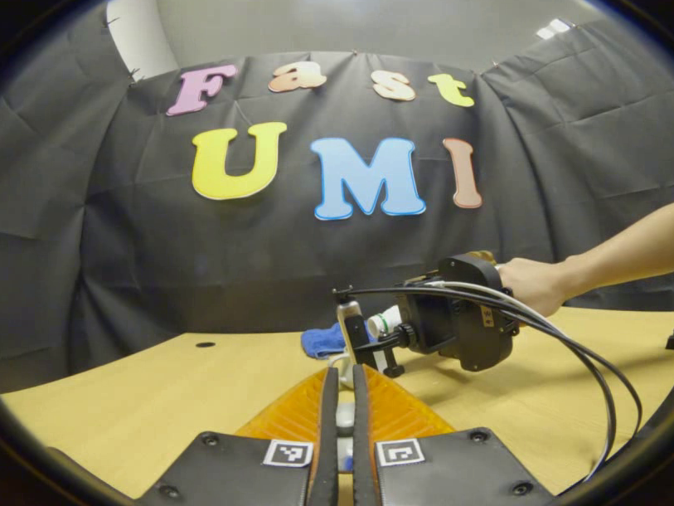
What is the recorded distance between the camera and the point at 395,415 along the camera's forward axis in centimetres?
8.5

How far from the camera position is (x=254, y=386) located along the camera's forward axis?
1.288 feet

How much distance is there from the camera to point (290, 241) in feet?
2.66

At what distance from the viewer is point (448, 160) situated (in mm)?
900

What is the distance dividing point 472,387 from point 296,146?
89.4 cm

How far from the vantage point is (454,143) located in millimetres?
911

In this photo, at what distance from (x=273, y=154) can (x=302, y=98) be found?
13.09 inches

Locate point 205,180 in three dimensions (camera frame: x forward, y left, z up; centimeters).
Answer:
(78.1, 43.8, 27.1)

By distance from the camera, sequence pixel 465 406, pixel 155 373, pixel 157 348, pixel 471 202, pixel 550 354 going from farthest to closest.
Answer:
1. pixel 471 202
2. pixel 157 348
3. pixel 155 373
4. pixel 550 354
5. pixel 465 406

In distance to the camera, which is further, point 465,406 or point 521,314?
point 465,406

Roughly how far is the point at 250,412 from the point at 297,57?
1456 millimetres

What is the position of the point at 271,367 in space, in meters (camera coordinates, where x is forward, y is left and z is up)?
(0.500, 0.138, -0.269)

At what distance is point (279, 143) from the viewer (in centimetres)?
83.5

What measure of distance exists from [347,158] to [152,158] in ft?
2.40

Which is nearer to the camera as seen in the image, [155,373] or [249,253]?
[155,373]

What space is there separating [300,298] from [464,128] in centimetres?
101.8

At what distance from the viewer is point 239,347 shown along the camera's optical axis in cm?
65.0

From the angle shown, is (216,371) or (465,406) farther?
(216,371)

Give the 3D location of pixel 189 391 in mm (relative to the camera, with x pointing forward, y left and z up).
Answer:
(346, 255, -266)

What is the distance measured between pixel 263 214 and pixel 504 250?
0.89 m

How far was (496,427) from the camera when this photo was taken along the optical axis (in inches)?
7.39

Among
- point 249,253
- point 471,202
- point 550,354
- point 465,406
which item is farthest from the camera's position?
point 471,202

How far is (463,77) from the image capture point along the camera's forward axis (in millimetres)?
997
